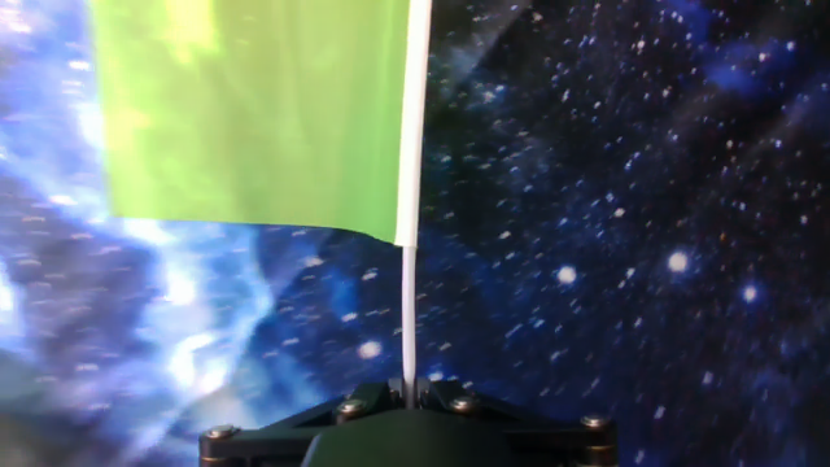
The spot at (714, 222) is 0 centimetres above the table.
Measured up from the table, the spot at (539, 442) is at 18 centimetres.
